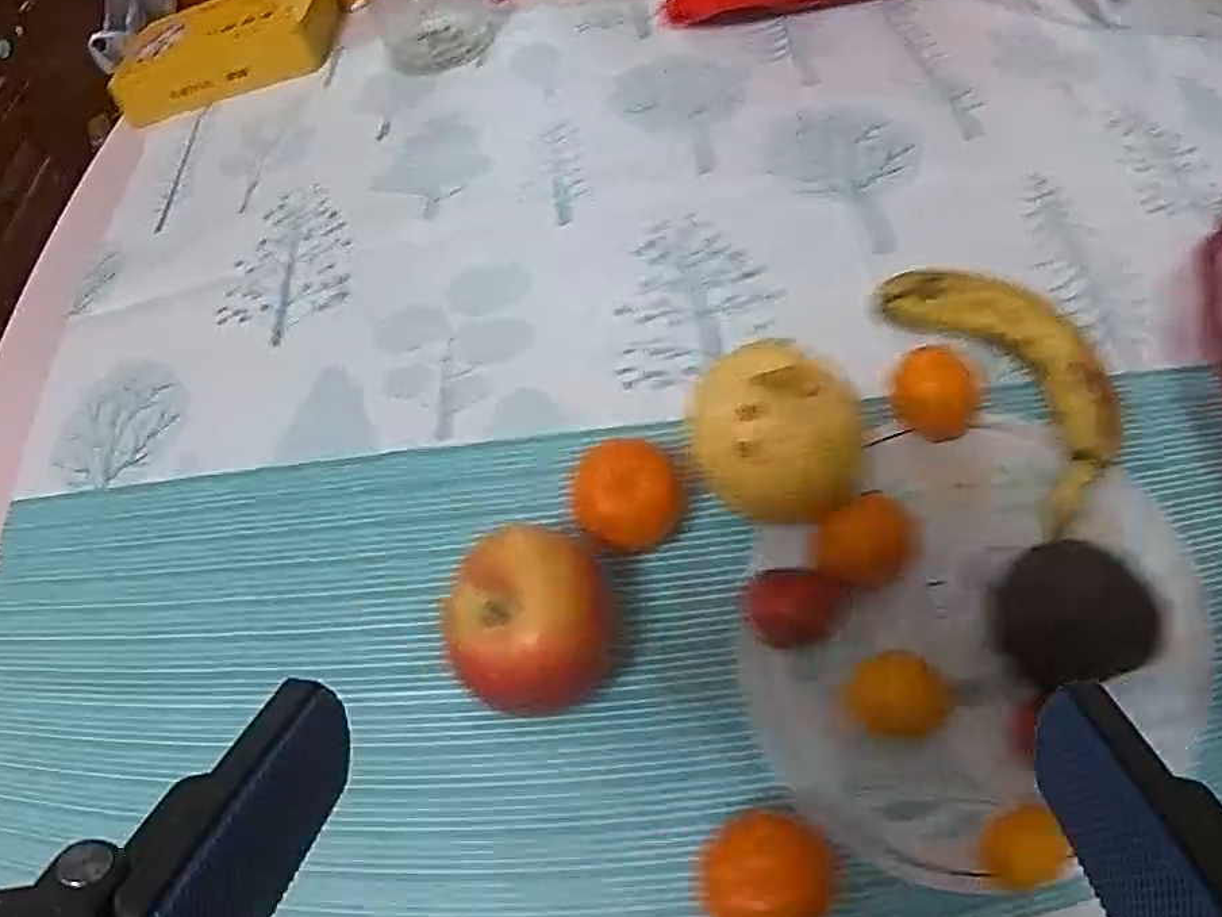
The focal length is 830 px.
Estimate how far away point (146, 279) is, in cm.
43.9
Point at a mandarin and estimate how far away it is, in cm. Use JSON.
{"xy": [767, 874], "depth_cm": 23.9}
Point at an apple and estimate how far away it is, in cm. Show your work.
Location: (529, 617)
Endpoints: (529, 524), (529, 714)
Span in the image = 714 - 524 = 190 px
Real span: about 6.6 cm
Depth = focal length * real span / span in the image = 830 * 6.6 / 190 = 28.8 cm
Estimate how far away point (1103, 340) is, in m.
0.38
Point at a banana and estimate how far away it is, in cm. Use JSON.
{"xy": [1076, 386], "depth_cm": 33.8}
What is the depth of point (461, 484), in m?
0.36
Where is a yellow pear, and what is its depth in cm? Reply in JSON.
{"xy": [779, 428], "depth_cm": 28.8}
